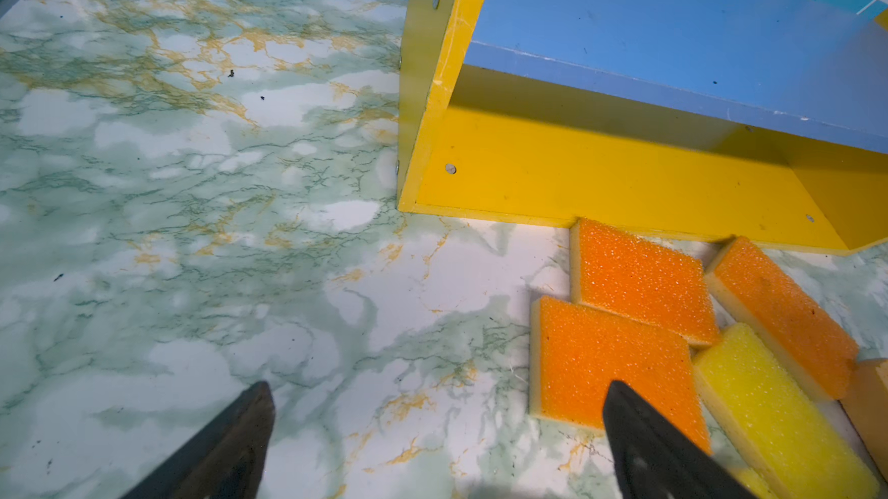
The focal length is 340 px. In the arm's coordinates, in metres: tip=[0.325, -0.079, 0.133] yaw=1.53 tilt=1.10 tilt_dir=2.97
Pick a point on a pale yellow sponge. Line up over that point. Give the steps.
Pale yellow sponge: pixel (780, 432)
Going straight down, the gripper lands at: (374, 431)
Gap right in the image ≈ 0.277 m
Gap up in the image ≈ 0.002 m
Image right, in the arm's axes = (cos(yaw), sin(yaw)) = (cos(1.53), sin(1.53)) = (0.041, 0.999)
Image up, in the arm's axes = (-sin(yaw), cos(yaw)) = (-0.999, 0.041)
Move = gap right * image right + gap up * image up = 0.277 * (0.041, 0.999) + 0.002 * (-0.999, 0.041) = (0.009, 0.277) m
Goal = tip + move = (0.325, -0.079) + (0.009, 0.277) = (0.334, 0.198) m
Distance to move = sqrt(0.009^2 + 0.277^2) = 0.277 m
Lined up before the move (within 0.02 m)? 0.277 >= 0.02, so no
